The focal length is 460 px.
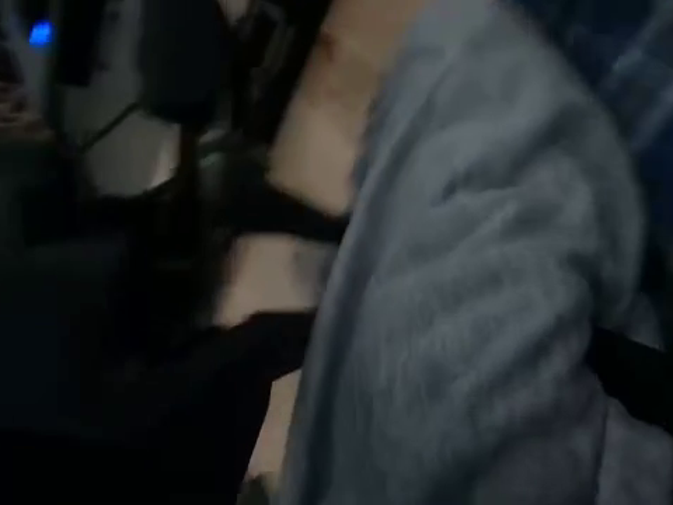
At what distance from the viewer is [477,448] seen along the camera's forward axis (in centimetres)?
8.7

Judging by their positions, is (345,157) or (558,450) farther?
(345,157)

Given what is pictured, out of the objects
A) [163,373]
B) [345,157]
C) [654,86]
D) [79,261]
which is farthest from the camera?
[345,157]

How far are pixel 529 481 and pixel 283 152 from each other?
0.292m

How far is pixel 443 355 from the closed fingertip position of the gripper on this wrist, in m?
0.015

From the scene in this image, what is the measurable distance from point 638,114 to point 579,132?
0.058 metres

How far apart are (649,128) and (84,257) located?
17.5 cm

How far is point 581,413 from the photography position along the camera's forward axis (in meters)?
0.085

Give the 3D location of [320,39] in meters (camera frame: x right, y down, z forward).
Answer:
(-0.010, -0.142, 0.305)

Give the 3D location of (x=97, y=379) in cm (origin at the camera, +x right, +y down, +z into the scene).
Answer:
(-5.5, 3.0, 11.0)

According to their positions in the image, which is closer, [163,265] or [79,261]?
[79,261]

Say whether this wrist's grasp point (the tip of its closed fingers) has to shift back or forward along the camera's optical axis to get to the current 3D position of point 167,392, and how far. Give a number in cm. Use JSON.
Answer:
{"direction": "back", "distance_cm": 3.8}

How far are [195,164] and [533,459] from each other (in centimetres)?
12.7

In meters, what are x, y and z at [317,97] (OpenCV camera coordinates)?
(-0.012, -0.104, 0.308)

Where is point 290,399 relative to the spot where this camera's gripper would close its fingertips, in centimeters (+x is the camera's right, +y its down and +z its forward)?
(-5.3, 9.1, 23.6)

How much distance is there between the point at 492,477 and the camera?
0.281 feet

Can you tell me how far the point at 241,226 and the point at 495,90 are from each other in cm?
8.7

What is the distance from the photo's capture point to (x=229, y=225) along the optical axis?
0.146 meters

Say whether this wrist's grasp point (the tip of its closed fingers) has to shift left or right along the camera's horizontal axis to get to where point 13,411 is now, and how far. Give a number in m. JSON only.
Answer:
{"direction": "left", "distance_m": 0.089}

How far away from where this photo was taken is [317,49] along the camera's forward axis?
308 mm

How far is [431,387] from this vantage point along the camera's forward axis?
0.308 ft

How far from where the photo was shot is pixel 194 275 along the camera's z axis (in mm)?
156

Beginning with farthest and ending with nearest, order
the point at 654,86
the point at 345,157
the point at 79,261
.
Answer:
the point at 345,157 > the point at 654,86 > the point at 79,261

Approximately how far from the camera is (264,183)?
0.152 meters

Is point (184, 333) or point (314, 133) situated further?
point (314, 133)

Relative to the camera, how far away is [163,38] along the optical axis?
135 mm

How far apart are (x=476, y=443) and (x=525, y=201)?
2.19 inches
